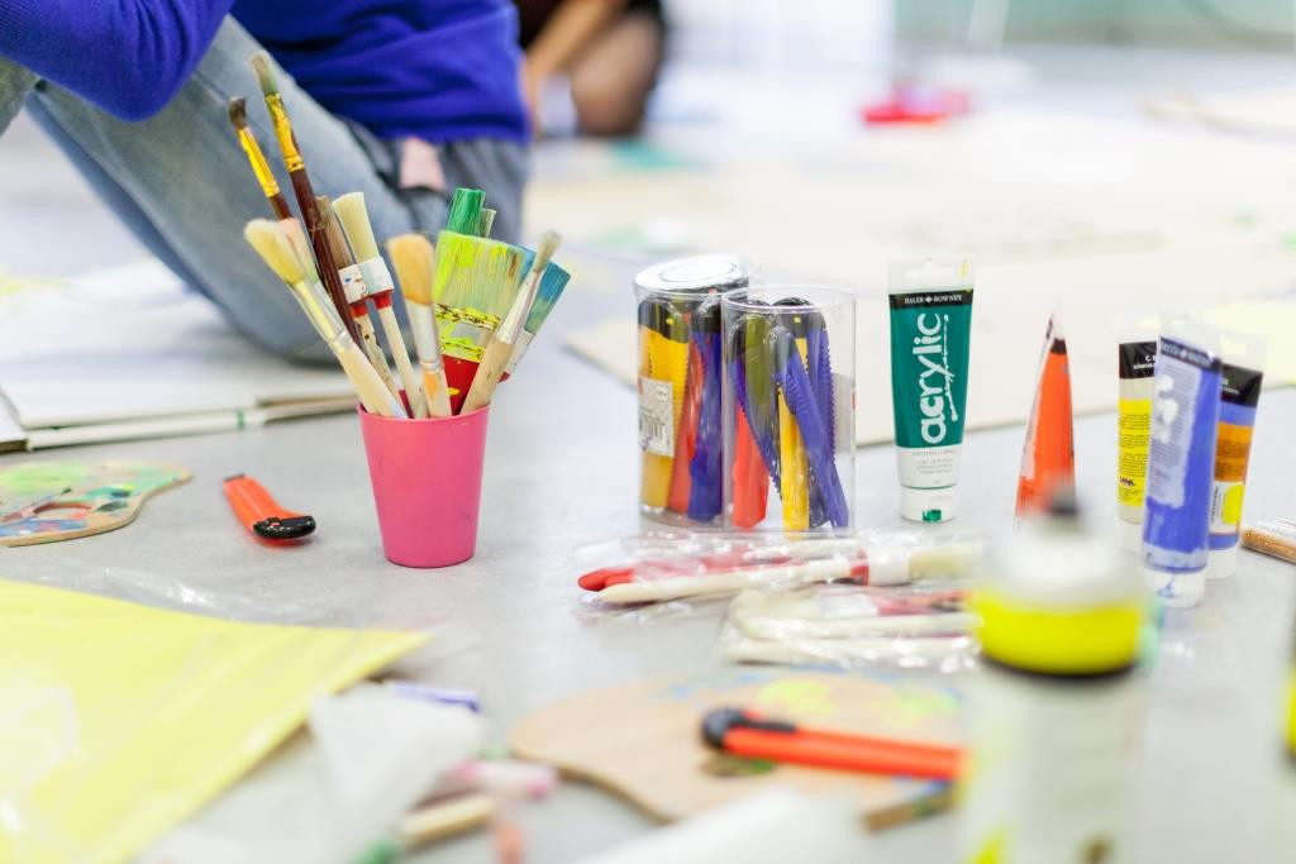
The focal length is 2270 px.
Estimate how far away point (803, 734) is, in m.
1.061
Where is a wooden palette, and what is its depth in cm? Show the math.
Pixel: (708, 778)
Opposite edges: (509, 740), (953, 736)
Size in pixels = √((953 - 509)² + (740 - 736)²) = 444 px
True size ≈ 21.2 cm
Distance = focal length · true size / size in pixels = 2270 · 21.2 / 444 = 108.4 cm
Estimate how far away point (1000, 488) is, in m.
1.441
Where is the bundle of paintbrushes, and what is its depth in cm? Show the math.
Pixel: (443, 323)
Opposite edges: (261, 55), (475, 548)
Size in pixels = √((475 - 261)² + (548 - 55)²) = 537 px
True size ≈ 30.5 cm
Distance = focal length · true size / size in pixels = 2270 · 30.5 / 537 = 128.9 cm
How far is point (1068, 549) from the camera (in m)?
0.888
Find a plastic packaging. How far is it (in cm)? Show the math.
Pixel: (767, 562)
Opposite edges: (581, 571), (981, 554)
Size in pixels = √((981 - 581)² + (571 - 554)²) = 400 px
True size ≈ 22.2 cm
Distance = focal length · true size / size in pixels = 2270 · 22.2 / 400 = 126.0 cm
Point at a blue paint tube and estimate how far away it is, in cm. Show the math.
Pixel: (1182, 463)
Opposite edges: (1175, 605), (1190, 323)
Size in pixels = √((1190 - 1175)² + (605 - 323)²) = 282 px
True size ≈ 14.9 cm
Distance = focal length · true size / size in pixels = 2270 · 14.9 / 282 = 119.9 cm
